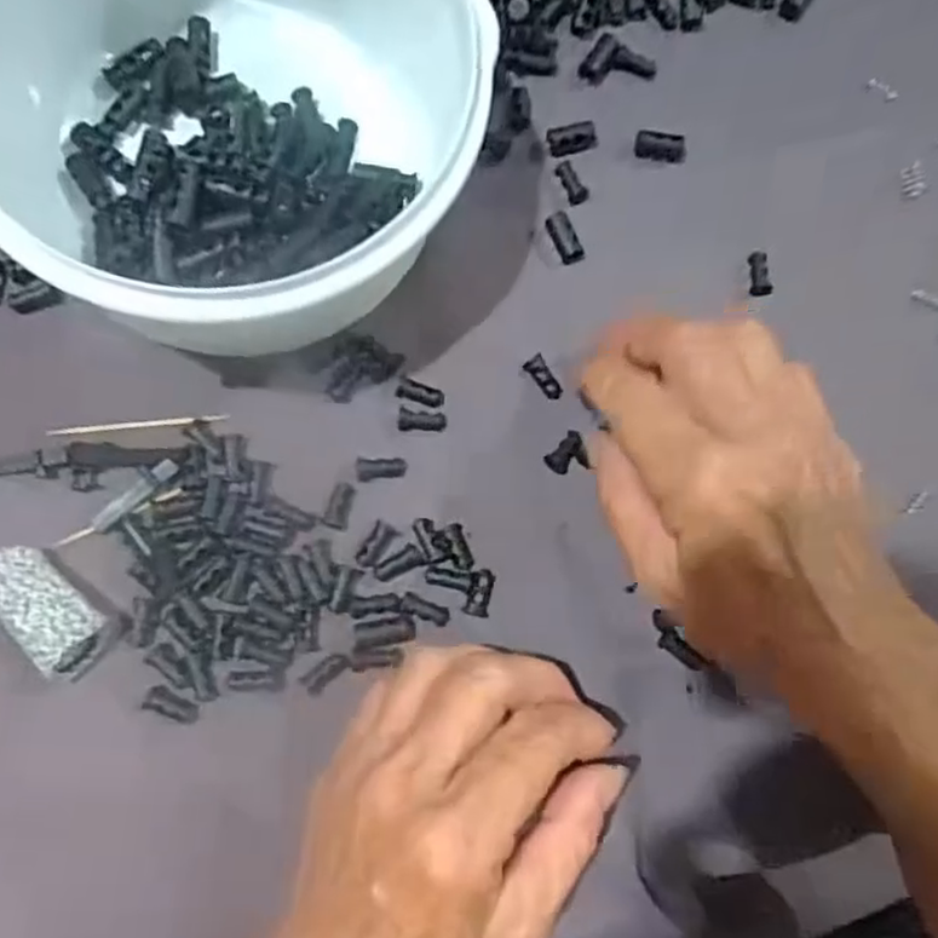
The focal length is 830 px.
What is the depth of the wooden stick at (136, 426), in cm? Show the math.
Endpoints: (45, 434), (227, 418)
Real size ≈ 6.4 cm
Size in pixels = √((227 − 45)² + (434 − 418)²) = 183 px
Depth = focal length × real size ÷ size in pixels = 830 × 6.4 ÷ 183 = 29.0 cm
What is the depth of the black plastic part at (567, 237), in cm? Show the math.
Endpoints: (552, 213), (576, 263)
Real size ≈ 2.1 cm
Size in pixels = √((576 − 552)² + (263 − 213)²) = 55 px
Depth = focal length × real size ÷ size in pixels = 830 × 2.1 ÷ 55 = 31.7 cm
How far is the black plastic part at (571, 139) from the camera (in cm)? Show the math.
Endpoints: (546, 145), (596, 133)
Real size ≈ 2.0 cm
Size in pixels = √((596 − 546)² + (145 − 133)²) = 51 px
Depth = focal length × real size ÷ size in pixels = 830 × 2.0 ÷ 51 = 32.5 cm
